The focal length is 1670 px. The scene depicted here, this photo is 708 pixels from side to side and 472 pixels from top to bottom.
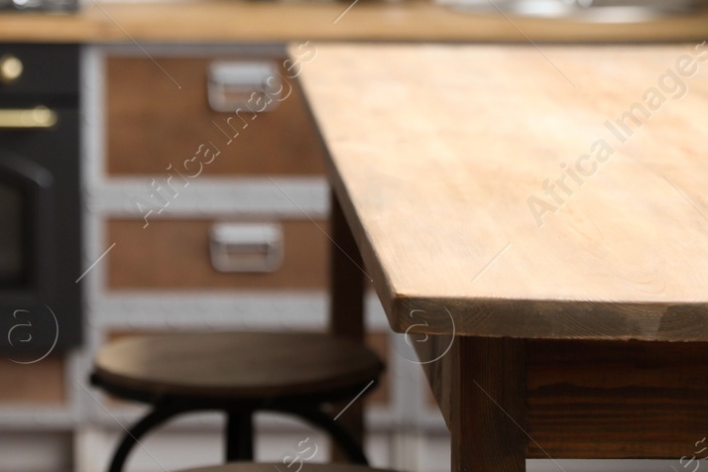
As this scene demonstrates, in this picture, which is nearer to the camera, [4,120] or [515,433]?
[515,433]

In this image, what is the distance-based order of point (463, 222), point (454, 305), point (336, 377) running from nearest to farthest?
1. point (454, 305)
2. point (463, 222)
3. point (336, 377)

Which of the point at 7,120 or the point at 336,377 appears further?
the point at 7,120

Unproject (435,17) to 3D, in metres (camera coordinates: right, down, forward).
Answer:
(0.18, -0.49, 3.72)

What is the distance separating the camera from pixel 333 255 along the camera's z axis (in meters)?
2.53

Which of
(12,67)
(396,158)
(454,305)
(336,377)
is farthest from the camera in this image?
(12,67)

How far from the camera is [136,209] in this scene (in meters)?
3.63

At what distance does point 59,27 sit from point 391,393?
3.55 feet

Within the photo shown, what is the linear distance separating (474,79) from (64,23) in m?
1.50

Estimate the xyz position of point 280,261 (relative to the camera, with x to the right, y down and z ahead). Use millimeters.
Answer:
(-162, 55, 3679)

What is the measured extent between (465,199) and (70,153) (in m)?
2.25

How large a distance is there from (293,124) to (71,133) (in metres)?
0.48

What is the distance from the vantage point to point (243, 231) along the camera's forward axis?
3.65 metres

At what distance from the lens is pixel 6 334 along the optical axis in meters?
3.61

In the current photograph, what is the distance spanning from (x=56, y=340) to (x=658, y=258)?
2558 millimetres

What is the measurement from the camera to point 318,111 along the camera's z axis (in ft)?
6.58

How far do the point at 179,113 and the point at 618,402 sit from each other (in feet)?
8.19

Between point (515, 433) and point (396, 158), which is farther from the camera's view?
point (396, 158)

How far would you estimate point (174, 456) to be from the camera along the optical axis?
3772 millimetres

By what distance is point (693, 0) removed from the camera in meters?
4.32

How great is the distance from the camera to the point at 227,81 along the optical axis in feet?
11.8

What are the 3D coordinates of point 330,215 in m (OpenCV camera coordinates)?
(-0.04, -0.03, 2.58)

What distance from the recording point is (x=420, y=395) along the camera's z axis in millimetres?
3723
